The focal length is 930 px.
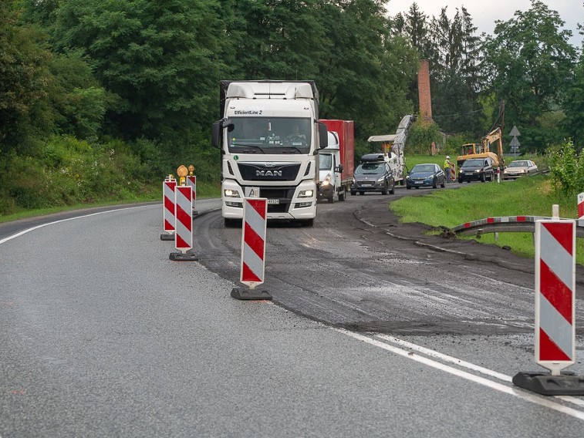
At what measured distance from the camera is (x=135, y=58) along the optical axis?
50345 millimetres

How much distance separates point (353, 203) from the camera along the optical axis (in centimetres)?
3579

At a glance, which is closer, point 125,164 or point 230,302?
point 230,302

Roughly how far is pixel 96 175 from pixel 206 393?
125 ft

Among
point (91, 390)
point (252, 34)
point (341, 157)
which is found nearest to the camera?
point (91, 390)

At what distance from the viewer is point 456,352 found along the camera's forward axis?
8.07 meters

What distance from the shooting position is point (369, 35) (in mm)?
71036

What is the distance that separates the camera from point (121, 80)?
50.0 m

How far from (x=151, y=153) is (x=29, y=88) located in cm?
1893

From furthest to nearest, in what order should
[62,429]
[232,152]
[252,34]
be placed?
1. [252,34]
2. [232,152]
3. [62,429]

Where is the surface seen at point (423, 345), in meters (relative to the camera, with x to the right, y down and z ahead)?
(1.18, 1.13, 8.36)

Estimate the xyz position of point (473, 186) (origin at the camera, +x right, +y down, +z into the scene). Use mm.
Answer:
(10158, -1837, 52474)

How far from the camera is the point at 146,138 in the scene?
180 ft

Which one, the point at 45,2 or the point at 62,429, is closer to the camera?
the point at 62,429

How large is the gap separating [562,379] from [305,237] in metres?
14.2

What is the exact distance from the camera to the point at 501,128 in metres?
80.1

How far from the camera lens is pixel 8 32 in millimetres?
33628

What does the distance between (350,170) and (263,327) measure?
108ft

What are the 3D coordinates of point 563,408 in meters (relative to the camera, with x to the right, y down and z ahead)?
(1.79, 1.25, 6.20)

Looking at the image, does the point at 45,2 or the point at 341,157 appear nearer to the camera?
the point at 341,157

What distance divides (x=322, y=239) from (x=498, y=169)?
42.3 metres

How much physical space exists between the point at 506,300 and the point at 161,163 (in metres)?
42.6

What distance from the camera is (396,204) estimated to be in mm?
31761
